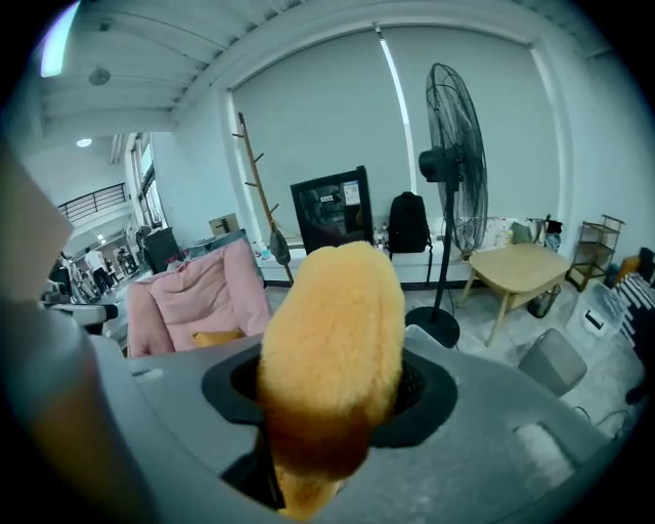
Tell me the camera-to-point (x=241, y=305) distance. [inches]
20.5 in.
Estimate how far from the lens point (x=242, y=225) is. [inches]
63.8 in.
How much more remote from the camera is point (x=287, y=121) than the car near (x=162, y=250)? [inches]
The camera can't see the car from here.
